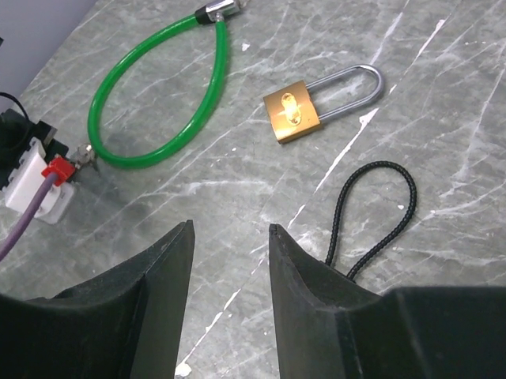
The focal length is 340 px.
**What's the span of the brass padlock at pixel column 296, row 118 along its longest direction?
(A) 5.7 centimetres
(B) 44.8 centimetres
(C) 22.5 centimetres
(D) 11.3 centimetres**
D

